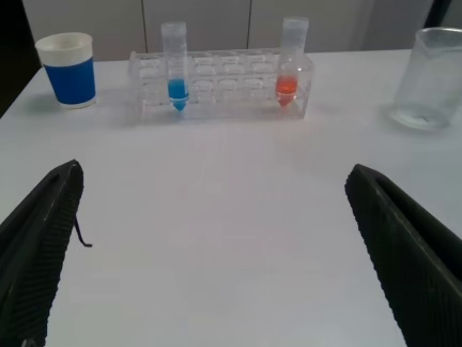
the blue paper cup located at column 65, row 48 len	11 centimetres.
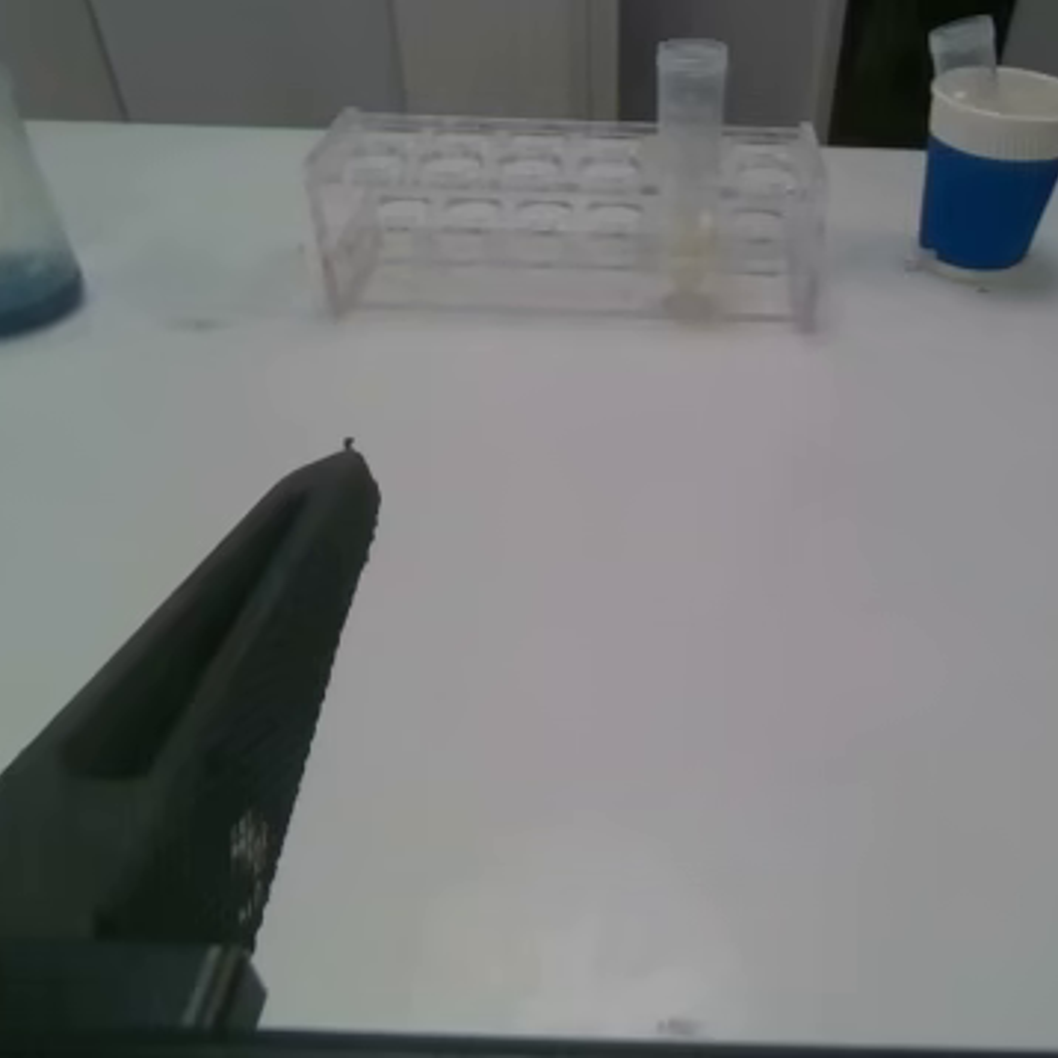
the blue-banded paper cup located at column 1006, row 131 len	10 centimetres.
